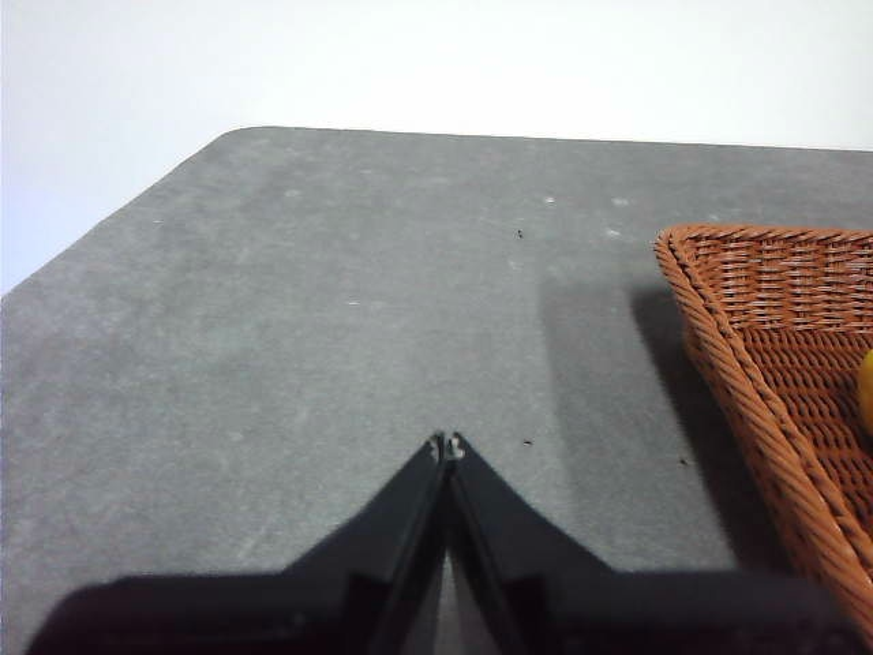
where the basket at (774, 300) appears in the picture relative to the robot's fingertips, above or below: above
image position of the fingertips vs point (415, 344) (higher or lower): lower
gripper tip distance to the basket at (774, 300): 31 cm
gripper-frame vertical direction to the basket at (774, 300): down
